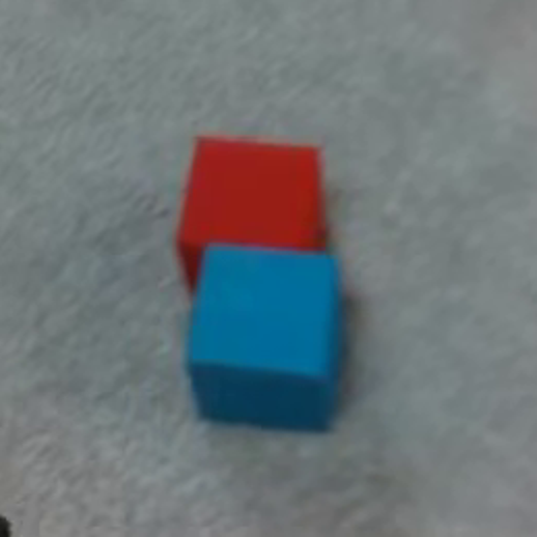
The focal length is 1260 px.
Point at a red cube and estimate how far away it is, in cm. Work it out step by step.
Location: (251, 195)
Endpoints: (180, 214), (325, 202)
Span in pixels = sqrt((325 - 180)^2 + (214 - 202)^2) = 145 px
Actual span ≈ 4.1 cm
Depth = focal length * actual span / span in pixels = 1260 * 4.1 / 145 = 35.6 cm
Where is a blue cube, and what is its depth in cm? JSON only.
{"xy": [264, 334], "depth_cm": 33.7}
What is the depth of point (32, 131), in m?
0.435
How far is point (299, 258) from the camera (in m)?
0.344
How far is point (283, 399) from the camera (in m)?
0.350
